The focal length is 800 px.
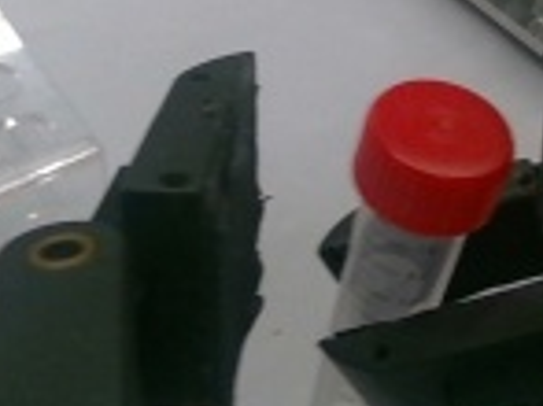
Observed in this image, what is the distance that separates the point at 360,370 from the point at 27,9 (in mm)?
286

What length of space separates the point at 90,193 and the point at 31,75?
0.127ft

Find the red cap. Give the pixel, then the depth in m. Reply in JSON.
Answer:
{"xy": [434, 153], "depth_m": 0.104}

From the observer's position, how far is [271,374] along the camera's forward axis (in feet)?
0.823

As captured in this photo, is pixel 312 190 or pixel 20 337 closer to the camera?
pixel 20 337

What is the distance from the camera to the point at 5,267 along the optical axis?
7.2 cm

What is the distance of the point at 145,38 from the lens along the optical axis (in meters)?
0.348

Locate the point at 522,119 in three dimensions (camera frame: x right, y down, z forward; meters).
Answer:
(0.106, -0.035, 0.331)

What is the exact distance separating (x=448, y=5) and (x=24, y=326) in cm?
35.0

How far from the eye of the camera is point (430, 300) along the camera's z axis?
0.411 ft

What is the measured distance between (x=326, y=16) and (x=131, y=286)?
31.2 centimetres

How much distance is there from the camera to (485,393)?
0.119 metres

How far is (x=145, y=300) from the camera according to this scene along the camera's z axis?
0.080 meters

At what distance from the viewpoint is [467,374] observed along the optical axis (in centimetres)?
11.8

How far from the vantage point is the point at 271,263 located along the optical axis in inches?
10.91

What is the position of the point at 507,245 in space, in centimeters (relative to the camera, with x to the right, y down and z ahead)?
(4.4, 0.8, 15.0)

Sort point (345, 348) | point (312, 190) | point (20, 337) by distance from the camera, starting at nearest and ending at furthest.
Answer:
point (20, 337) → point (345, 348) → point (312, 190)

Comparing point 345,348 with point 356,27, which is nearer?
point 345,348
